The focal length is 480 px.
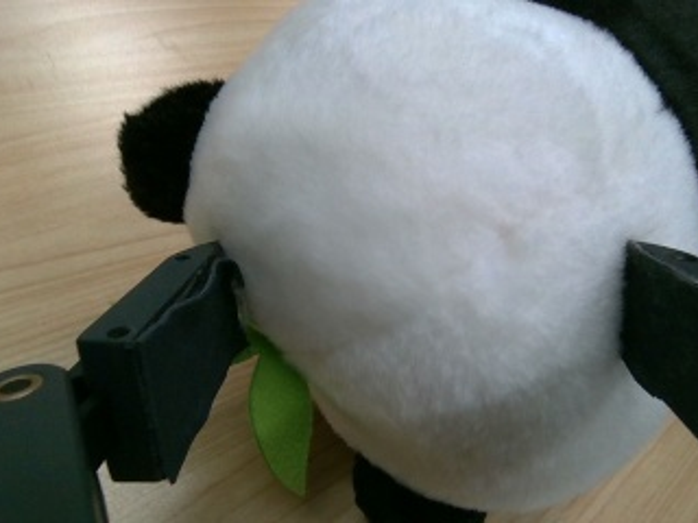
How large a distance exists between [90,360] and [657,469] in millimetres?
195

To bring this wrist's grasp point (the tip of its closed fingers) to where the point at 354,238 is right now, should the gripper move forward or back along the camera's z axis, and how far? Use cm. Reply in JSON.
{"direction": "back", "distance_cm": 2.0}

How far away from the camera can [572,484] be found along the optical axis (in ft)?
0.359

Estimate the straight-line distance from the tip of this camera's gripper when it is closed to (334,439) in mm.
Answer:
64

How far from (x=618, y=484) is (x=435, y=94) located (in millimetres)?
155

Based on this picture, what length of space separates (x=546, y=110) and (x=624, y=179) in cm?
2.3

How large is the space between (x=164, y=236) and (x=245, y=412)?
7.2 cm

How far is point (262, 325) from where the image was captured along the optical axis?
103 millimetres

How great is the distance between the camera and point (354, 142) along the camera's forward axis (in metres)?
0.093

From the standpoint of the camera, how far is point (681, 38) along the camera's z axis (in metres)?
0.103

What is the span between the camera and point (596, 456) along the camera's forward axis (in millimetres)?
108

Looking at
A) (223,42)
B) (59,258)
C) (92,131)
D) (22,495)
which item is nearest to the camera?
(22,495)

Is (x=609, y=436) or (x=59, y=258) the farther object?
(x=59, y=258)

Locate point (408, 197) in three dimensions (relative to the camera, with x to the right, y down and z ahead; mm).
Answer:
(12, -12, 91)

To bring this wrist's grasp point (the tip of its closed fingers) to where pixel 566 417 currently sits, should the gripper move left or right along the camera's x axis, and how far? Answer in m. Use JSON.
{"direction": "right", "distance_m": 0.031}

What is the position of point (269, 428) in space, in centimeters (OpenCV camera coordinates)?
(-1.8, 3.8, 10.8)

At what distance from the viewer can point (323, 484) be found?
0.461 feet

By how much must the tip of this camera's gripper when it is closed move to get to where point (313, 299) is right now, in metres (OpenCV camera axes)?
(-0.024, 0.000, -0.014)

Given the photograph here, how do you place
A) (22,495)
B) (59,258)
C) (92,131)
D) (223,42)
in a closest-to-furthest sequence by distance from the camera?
(22,495), (59,258), (92,131), (223,42)

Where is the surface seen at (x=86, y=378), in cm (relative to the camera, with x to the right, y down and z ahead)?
(-3.5, 1.6, 6.5)

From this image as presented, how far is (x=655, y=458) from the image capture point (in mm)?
173

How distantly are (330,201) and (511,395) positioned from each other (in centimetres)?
5.3

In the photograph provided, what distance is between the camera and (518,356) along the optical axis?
93mm

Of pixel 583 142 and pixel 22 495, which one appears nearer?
pixel 22 495

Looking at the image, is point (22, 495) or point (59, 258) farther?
point (59, 258)

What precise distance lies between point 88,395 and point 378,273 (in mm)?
51

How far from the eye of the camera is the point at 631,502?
160 millimetres
